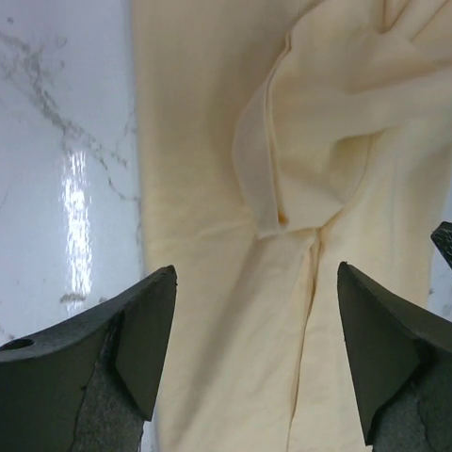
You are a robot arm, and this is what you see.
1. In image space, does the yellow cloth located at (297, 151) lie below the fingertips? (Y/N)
N
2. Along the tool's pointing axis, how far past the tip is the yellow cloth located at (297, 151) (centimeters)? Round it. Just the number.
10
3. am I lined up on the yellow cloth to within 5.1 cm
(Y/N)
Y
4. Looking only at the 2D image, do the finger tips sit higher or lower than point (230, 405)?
higher
